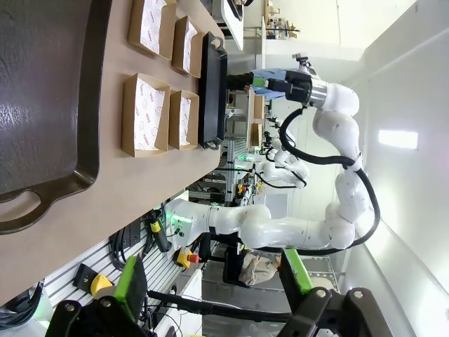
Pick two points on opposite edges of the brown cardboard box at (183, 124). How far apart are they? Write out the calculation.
Physical span ≈ 15.7 cm
Edge pixels: (182, 149), (185, 91)
Span in pixels = √((185 − 182)² + (149 − 91)²) = 58 px
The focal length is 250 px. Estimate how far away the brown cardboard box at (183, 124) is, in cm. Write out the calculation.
Depth = focal length × physical span ÷ span in pixels = 250 × 15.7 ÷ 58 = 67.7 cm
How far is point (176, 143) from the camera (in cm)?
59.4
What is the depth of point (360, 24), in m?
3.82
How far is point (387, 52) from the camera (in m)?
2.80
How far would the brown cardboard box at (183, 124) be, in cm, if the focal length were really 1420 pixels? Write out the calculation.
Depth = focal length × physical span ÷ span in pixels = 1420 × 15.7 ÷ 58 = 384.4 cm
